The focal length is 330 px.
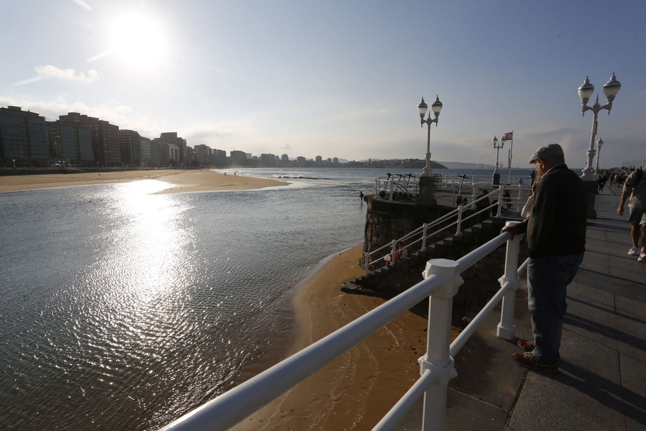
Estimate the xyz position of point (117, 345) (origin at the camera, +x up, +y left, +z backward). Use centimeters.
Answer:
(-362, 571, -912)

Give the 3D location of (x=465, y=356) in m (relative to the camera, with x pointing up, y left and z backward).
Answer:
(-1.26, -1.28, -2.96)

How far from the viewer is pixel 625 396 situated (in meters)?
2.47

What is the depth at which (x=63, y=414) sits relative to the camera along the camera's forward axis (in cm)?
679

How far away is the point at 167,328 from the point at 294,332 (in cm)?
389

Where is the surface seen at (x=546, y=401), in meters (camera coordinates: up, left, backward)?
(-1.38, -1.66, -2.44)

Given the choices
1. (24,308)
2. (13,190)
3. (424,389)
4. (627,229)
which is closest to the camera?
(424,389)

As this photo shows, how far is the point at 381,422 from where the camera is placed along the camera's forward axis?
1.38m

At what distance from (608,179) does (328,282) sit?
60116 millimetres

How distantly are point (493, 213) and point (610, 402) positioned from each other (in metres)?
10.2

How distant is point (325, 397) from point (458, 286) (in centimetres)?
593

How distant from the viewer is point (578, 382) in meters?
2.63

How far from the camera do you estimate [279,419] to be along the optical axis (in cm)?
617

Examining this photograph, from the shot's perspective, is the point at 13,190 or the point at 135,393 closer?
the point at 135,393

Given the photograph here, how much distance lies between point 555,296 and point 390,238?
35.7ft

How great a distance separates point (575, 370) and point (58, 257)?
2139 centimetres

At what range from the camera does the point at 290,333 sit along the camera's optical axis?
382 inches

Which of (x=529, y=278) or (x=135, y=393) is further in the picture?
(x=135, y=393)

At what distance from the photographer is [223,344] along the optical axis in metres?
9.05

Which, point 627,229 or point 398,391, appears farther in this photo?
point 627,229

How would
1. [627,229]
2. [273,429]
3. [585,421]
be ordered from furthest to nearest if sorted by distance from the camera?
[627,229] > [273,429] > [585,421]

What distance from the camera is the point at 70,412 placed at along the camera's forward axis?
6832mm

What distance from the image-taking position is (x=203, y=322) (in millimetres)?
10266
